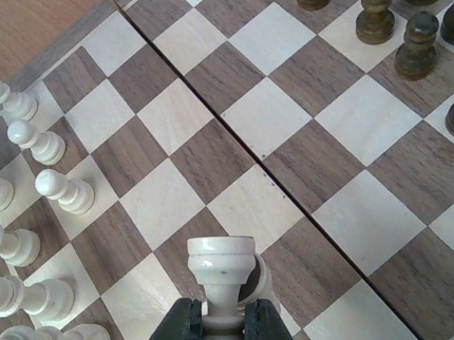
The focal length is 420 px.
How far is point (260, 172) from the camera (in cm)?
17.2
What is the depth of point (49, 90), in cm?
22.4
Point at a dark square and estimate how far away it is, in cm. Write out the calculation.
Pixel: (423, 169)
Opposite edges: (399, 198), (453, 145)
Span in pixels = sqrt((453 - 399)**2 + (198 - 145)**2) = 76 px
Real span ~ 2.9 cm
Distance from the camera = focal length * real span / span in pixels = 420 * 2.9 / 76 = 16.0 cm
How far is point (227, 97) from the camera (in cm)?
18.9
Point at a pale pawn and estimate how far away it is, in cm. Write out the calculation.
Pixel: (45, 145)
Opposite edges: (9, 128), (63, 155)
Span in pixels = sqrt((63 - 9)**2 + (155 - 128)**2) = 60 px
Real span ~ 2.8 cm
Distance from the camera = focal length * real span / span in pixels = 420 * 2.8 / 60 = 19.6 cm
